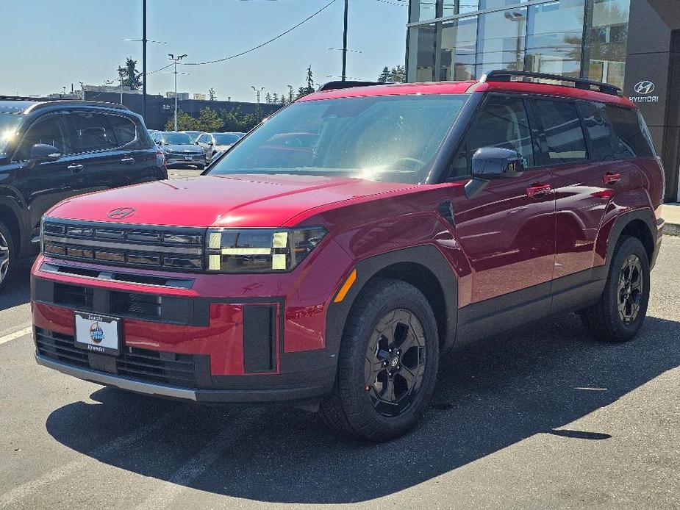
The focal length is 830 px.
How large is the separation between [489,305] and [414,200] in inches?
35.4

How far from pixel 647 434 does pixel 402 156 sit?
1944 mm

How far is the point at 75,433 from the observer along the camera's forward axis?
412cm

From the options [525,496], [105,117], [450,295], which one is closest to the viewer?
[525,496]

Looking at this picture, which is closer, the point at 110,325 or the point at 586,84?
the point at 110,325

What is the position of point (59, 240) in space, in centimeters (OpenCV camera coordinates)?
(-137, -7, 404)

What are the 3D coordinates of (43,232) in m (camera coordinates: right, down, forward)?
(-1.52, -0.11, 4.22)

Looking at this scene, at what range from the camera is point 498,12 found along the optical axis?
2078 cm

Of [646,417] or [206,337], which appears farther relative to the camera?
[646,417]

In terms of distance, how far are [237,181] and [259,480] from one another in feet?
5.57

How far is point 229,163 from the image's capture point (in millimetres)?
5180

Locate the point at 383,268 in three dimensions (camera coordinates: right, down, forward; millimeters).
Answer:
(207, 65, 3936)

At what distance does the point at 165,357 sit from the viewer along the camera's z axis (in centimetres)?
361

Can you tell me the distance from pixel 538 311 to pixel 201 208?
93.7 inches

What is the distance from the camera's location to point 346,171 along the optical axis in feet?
15.2

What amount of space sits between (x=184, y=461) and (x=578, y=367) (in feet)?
9.43

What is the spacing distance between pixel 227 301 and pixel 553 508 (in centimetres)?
158

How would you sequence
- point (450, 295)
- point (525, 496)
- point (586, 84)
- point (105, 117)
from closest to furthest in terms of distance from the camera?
point (525, 496)
point (450, 295)
point (586, 84)
point (105, 117)

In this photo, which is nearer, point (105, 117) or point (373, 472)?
point (373, 472)

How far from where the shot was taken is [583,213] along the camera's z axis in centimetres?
540

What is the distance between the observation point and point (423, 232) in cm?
412

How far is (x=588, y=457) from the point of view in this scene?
389cm

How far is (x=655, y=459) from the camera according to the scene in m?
3.89
